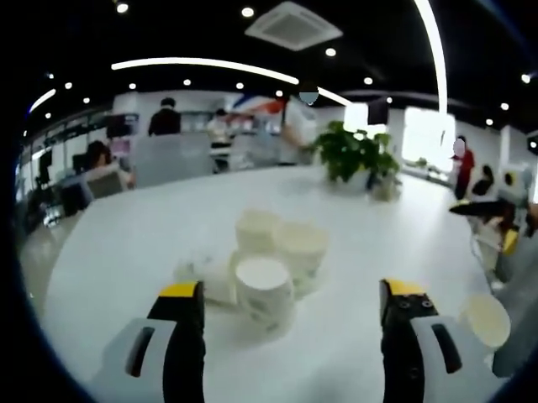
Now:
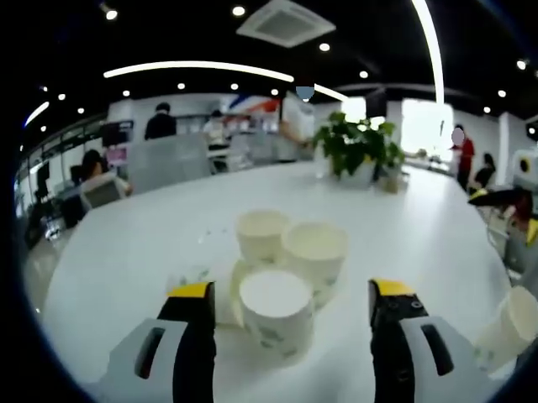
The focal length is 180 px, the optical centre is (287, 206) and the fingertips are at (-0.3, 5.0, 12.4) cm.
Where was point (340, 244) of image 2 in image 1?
[323, 242]
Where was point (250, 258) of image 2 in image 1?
[245, 249]
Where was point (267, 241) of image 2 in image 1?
[261, 235]
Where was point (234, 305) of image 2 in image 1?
[230, 287]
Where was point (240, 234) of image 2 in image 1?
[237, 228]
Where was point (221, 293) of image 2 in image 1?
[219, 277]
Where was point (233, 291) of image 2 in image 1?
[229, 276]
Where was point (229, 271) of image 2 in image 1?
[227, 259]
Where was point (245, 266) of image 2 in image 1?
[240, 254]
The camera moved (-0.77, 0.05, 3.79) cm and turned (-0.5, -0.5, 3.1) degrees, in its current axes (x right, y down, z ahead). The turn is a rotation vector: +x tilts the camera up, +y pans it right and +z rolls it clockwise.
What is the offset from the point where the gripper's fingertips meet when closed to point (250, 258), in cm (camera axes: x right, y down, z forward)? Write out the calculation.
Same point in image 1: (245, 249)
Lens distortion: small
Corrected for the turn = (245, 249) rotated by (0.5, 0.5, -3.1) degrees = (249, 249)
Parallax in y = 249 - 258 = -9 px, too small to triangulate
Depth: about 20.2 cm
Right of the camera: about -4.3 cm
Down from the camera: about 6.1 cm
From the fingertips = (right, down, depth) - fingertips = (-4.3, 6.1, 20.2) - (-0.3, 5.0, 12.4) = (-4.0, 1.1, 7.8) cm
Is that point where the fingertips would close? no
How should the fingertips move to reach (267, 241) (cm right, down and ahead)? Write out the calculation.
Same point in image 1: (261, 235)
Lens distortion: small
Corrected for the turn = (261, 235) rotated by (0.5, 0.5, -3.1) degrees = (264, 235)
Parallax in y = 235 - 241 = -6 px, too small to triangulate
Depth: about 18.9 cm
Right of the camera = (x - centre x) * depth / focal length = (267 - 287) * 18.9 / 180 = -2.1 cm
Down from the camera = (y - centre y) * depth / focal length = (241 - 206) * 18.9 / 180 = 3.7 cm
From the fingertips = (right, down, depth) - fingertips = (-2.1, 3.7, 18.9) - (-0.3, 5.0, 12.4) = (-1.8, -1.3, 6.5) cm
Is that point where the fingertips would close? no
